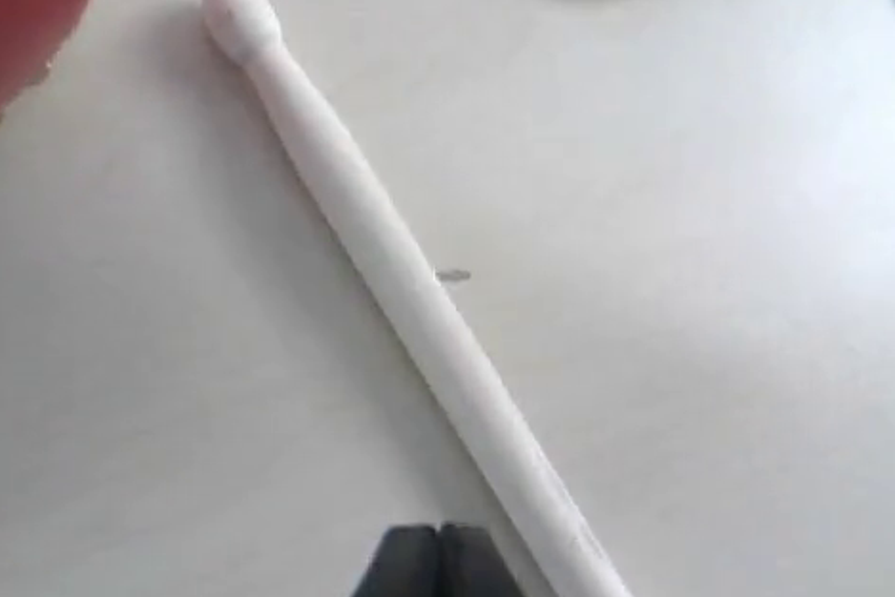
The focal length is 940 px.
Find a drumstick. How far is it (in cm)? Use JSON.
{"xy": [451, 359], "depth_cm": 20.6}
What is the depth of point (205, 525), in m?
0.185
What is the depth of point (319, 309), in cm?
19.9
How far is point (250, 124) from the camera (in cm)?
20.2
